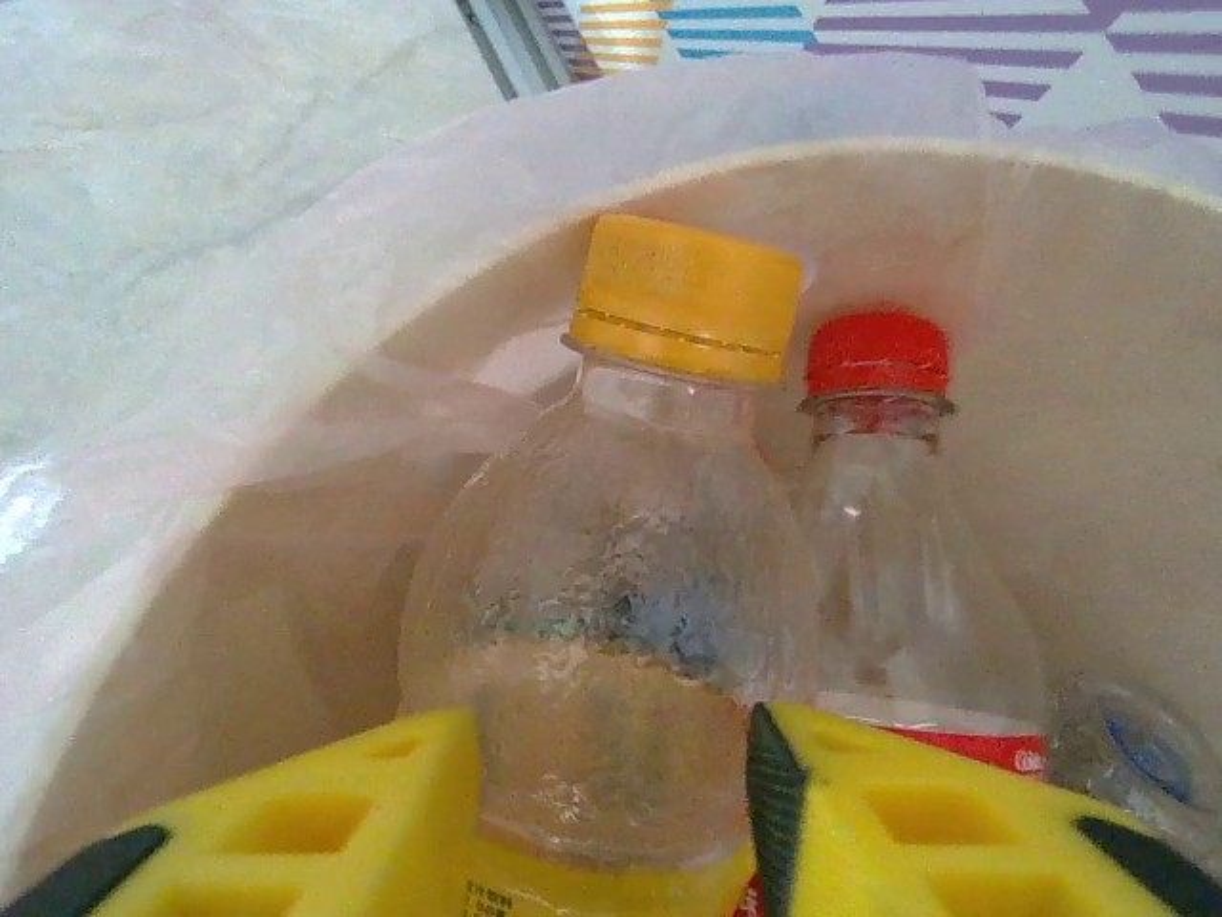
Query: If you moved straight from the lens to each object at the same pace, which trip, to the bottle located at <608, 593> or the red cap located at <884, 348>, would be quicker?
Result: The bottle.
Query: If a plate must go to the left of both the bottle located at <608, 593> and the red cap located at <884, 348> in the image, which one must it go beside, the red cap located at <884, 348> or the bottle located at <608, 593>?
Result: The bottle.
Query: If this photo were rotated 180 degrees, would the red cap located at <884, 348> end up right of centre?
Result: No.
